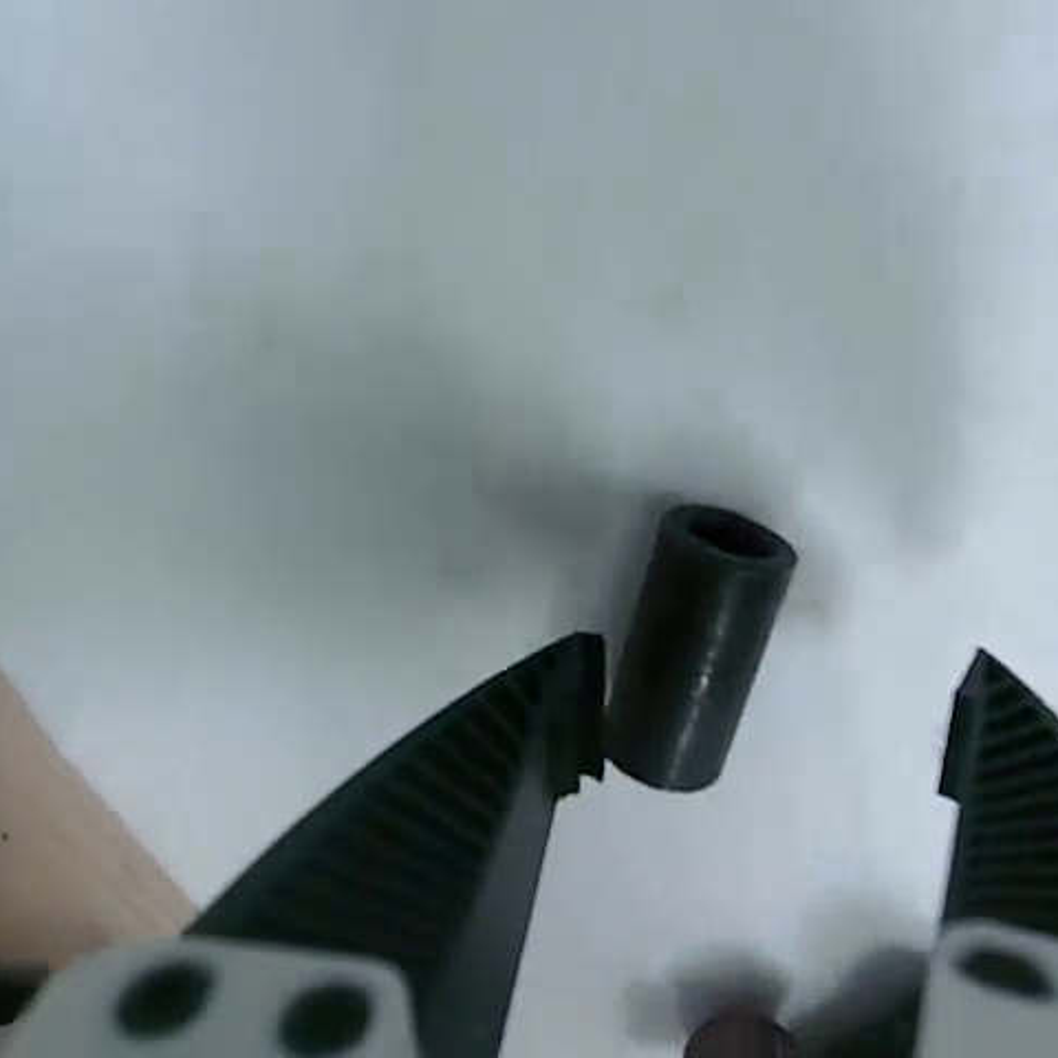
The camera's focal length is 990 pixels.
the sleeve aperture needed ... 1.7 centimetres
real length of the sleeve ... 3.6 centimetres
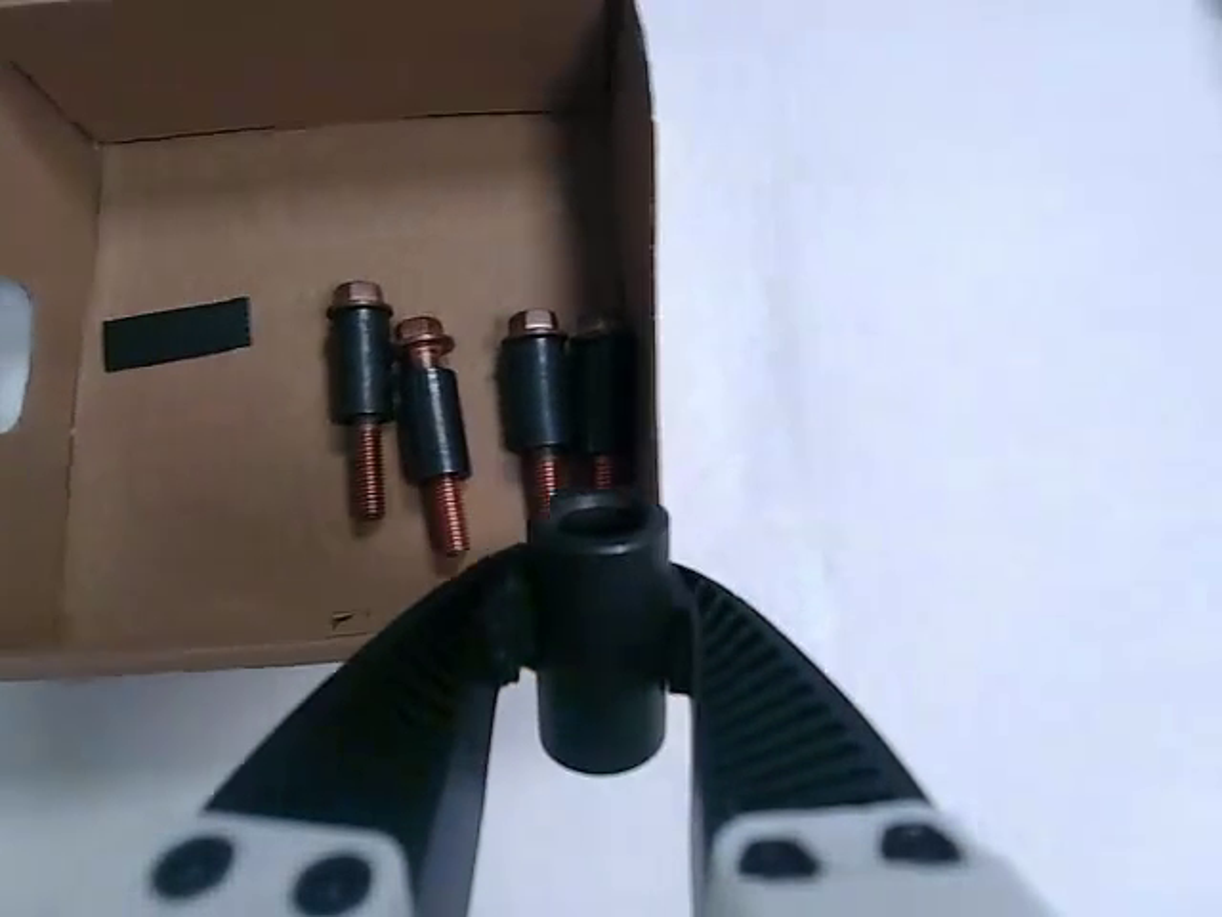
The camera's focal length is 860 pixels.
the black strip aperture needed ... 1.7 centimetres
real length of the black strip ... 4.7 centimetres
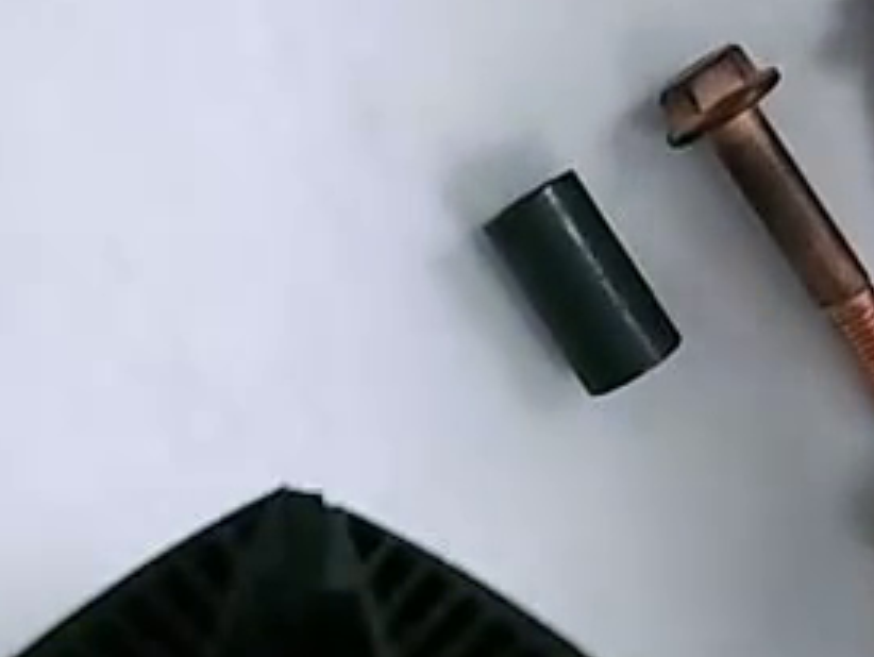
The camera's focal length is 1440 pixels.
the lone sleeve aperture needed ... 1.8 centimetres
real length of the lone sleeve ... 3.4 centimetres
